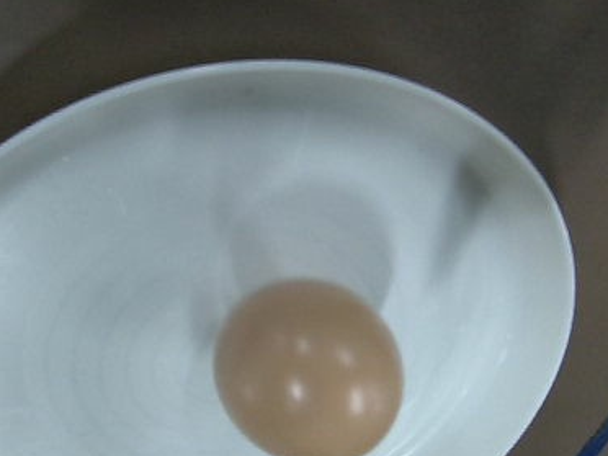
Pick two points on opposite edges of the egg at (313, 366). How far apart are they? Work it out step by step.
Physical size ≈ 4.2 cm
Endpoints: (247, 434), (371, 309)
Apparent size = √((371 - 247)² + (434 - 309)²) = 176 px
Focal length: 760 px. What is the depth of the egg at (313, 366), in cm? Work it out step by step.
Depth = focal length × physical size / apparent size = 760 × 4.2 / 176 = 18.1 cm
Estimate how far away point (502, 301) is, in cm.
21.2
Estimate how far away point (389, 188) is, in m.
0.18
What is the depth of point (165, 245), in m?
0.18
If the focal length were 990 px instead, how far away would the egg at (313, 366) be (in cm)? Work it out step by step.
Depth = focal length × physical size / apparent size = 990 × 4.2 / 176 = 23.6 cm
